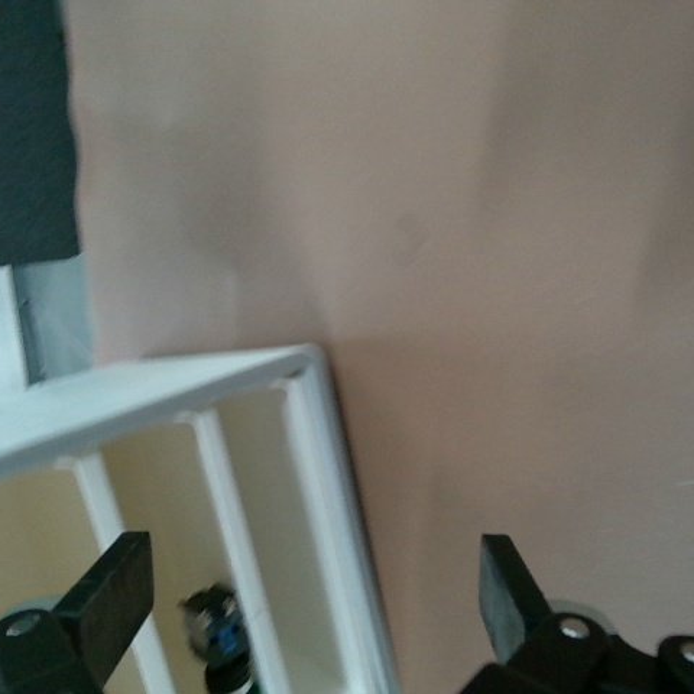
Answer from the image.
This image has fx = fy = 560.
### Across and up/down, how far is the blue block seen at (214, 636) from where the TCP is pointing? Report lengths in millimetres. Roughly is fine.
Left 80 millimetres, then down 141 millimetres

### Robot, how far forward along the approach axis is the blue block seen at (214, 636) from your fingertips? Report lengths in millimetres. Roughly is fine.
Approximately 190 millimetres

